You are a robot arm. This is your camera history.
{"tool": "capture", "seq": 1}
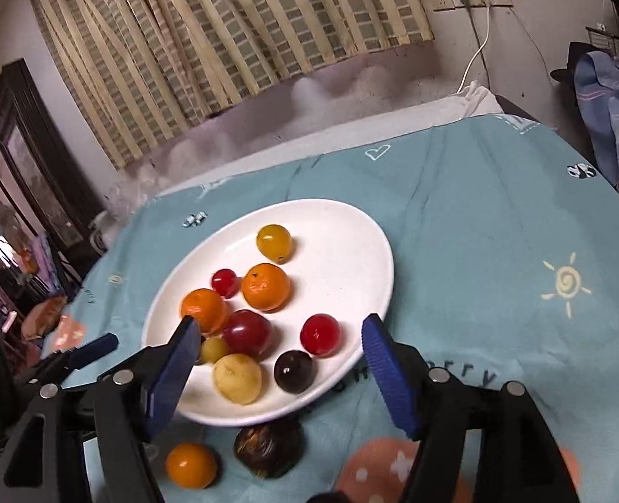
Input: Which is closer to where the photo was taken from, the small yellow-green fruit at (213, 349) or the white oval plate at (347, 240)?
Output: small yellow-green fruit
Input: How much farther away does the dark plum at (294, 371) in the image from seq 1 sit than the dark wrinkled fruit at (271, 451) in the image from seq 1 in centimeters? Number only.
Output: 3.4
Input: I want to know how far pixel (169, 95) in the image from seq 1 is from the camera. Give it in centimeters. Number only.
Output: 83.4
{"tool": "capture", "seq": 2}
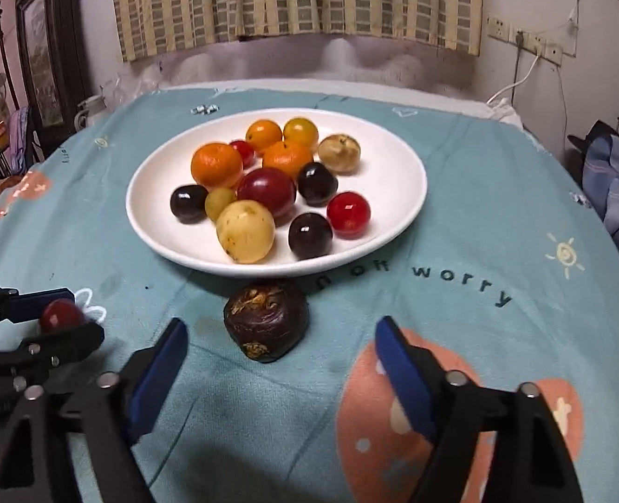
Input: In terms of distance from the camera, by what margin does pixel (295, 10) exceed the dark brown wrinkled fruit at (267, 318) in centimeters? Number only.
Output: 52.6
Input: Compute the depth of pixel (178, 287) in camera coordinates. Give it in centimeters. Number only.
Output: 17.5
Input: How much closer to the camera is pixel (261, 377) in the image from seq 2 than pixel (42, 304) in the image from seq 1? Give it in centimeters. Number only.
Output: 120.3
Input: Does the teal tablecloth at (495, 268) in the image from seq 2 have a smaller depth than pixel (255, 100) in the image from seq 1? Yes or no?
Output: yes
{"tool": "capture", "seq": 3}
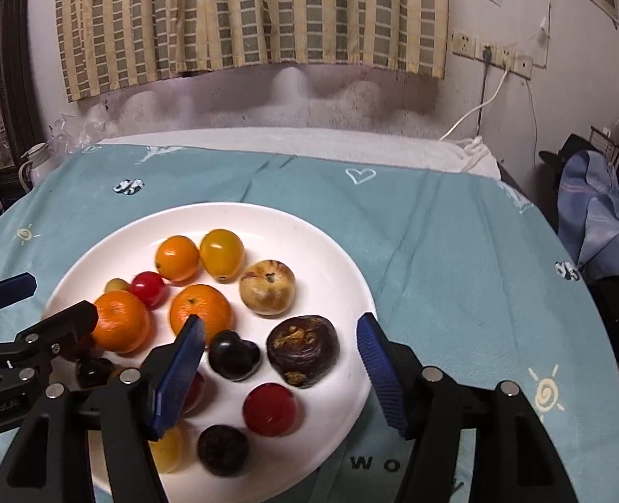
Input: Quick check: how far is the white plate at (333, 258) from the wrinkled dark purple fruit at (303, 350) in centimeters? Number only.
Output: 8.2
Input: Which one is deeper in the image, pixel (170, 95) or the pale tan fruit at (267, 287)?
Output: pixel (170, 95)
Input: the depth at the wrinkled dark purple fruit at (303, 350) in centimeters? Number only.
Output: 15.9
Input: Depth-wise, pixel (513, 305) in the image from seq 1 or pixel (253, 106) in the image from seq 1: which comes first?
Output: pixel (513, 305) in the image from seq 1
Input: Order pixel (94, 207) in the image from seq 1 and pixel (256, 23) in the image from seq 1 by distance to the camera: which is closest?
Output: pixel (256, 23) in the image from seq 1
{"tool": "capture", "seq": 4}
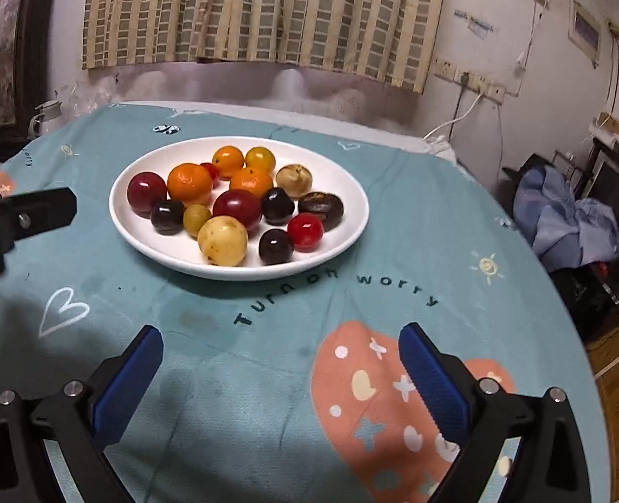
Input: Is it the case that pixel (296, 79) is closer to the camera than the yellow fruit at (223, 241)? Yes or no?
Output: no
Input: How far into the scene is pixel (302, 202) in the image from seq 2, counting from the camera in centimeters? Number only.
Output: 22.9
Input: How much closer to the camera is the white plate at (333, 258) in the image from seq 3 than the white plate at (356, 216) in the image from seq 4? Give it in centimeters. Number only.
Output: 4.7
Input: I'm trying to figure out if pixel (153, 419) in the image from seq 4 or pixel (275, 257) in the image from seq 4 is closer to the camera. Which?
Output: pixel (153, 419) in the image from seq 4
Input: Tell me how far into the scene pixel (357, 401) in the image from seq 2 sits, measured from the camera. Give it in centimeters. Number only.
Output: 12.4
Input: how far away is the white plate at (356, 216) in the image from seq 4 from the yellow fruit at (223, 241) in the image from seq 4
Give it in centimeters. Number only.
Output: 13.0
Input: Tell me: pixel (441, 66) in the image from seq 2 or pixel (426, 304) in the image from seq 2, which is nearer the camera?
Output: pixel (426, 304) in the image from seq 2
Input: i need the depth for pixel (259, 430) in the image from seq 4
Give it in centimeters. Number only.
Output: 13.1
